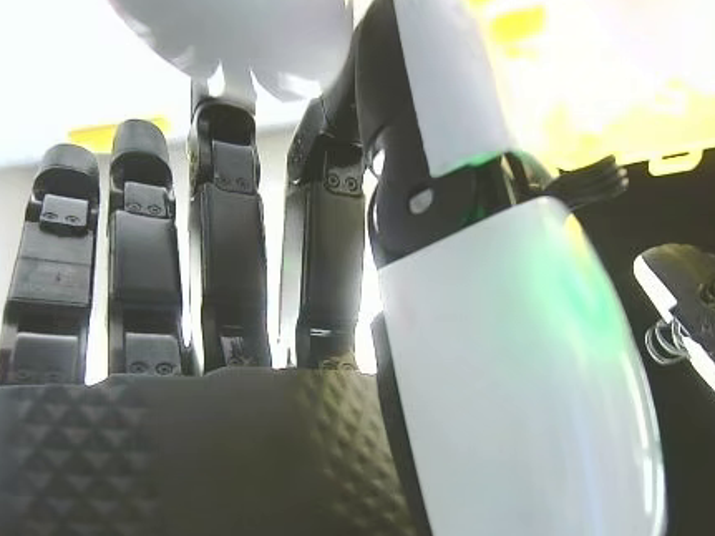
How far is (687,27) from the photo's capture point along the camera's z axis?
0.130 meters

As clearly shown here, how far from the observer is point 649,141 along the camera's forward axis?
10.95 inches

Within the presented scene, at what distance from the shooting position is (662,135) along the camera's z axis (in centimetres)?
27.1

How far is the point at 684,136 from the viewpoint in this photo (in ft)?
0.866
